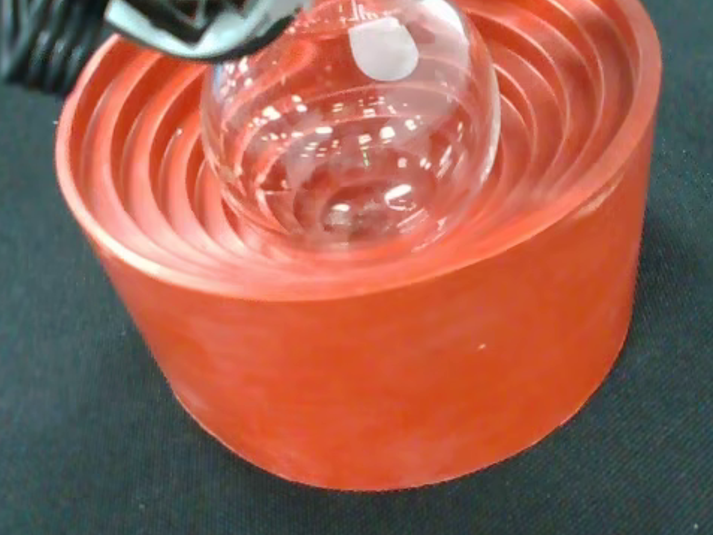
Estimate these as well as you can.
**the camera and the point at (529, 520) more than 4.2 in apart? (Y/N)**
Y.

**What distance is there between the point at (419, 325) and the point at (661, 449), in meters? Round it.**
Approximately 0.05 m.

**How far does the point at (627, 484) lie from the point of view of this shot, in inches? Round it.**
Approximately 6 in.

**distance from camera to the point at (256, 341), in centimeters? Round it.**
Approximately 12 cm.

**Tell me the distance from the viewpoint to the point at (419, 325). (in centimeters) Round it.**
Approximately 12 cm.

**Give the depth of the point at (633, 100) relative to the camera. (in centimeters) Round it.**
Approximately 13 cm.

